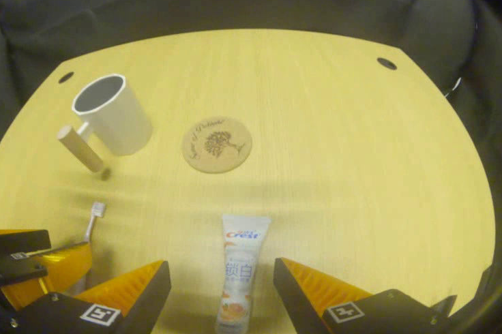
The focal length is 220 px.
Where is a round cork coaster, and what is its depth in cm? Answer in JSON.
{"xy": [218, 142], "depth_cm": 26.8}
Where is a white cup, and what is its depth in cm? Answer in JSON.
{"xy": [106, 105], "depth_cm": 19.4}
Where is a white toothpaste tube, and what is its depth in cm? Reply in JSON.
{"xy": [245, 229], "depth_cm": 18.4}
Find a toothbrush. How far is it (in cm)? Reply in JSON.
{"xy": [97, 212], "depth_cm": 22.6}
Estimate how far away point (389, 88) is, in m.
0.297
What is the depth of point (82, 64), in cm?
49.3
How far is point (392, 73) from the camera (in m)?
0.320
